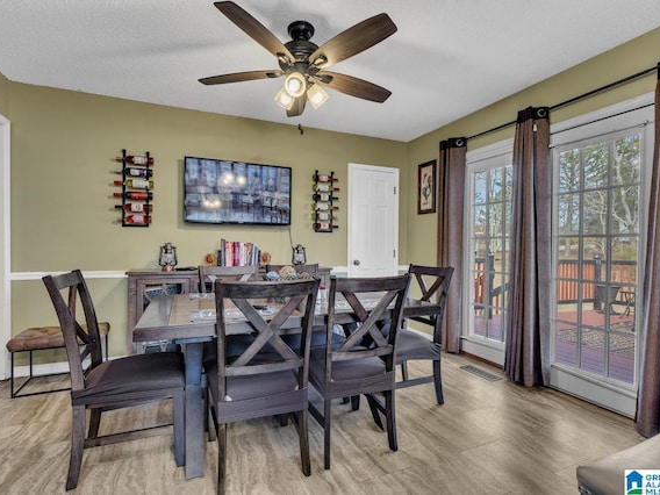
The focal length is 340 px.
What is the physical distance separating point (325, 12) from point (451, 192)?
248 cm

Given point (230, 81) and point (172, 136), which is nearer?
point (230, 81)

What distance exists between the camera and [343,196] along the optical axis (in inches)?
178

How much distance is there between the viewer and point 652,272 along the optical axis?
7.47ft

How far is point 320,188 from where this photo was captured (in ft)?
14.3

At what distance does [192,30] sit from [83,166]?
1885mm

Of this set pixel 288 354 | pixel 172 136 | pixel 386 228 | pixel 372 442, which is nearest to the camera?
pixel 288 354

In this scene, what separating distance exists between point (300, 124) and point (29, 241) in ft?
9.96

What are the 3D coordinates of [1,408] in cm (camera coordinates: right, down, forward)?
(-244, 120, 248)

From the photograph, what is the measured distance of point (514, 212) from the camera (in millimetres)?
3249

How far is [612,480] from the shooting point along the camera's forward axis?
3.54 ft

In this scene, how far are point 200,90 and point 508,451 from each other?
3.75 metres

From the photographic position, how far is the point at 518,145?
3.23 meters

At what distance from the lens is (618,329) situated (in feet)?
8.80

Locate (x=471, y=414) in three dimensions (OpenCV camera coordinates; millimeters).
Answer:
(1026, 1215, 2547)

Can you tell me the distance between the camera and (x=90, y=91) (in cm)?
327

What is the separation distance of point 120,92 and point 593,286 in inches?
181

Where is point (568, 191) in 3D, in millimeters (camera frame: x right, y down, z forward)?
(2048, -485, 3032)

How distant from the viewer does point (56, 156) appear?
10.6ft

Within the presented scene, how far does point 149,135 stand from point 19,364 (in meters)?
2.50

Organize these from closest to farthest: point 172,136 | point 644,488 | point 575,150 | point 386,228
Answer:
point 644,488, point 575,150, point 172,136, point 386,228

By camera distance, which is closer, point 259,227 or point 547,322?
point 547,322

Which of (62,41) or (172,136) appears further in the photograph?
(172,136)
